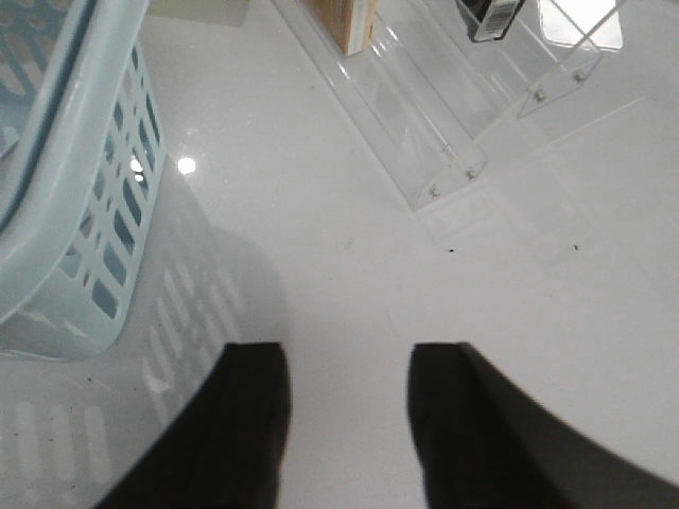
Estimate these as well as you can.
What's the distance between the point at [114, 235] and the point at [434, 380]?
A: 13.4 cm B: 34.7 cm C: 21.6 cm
C
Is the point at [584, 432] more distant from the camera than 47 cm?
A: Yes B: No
B
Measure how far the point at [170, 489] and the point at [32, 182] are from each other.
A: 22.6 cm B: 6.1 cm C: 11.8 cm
C
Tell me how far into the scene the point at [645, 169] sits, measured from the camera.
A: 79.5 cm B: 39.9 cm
B
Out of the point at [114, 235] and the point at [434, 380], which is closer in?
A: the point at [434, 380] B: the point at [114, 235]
A
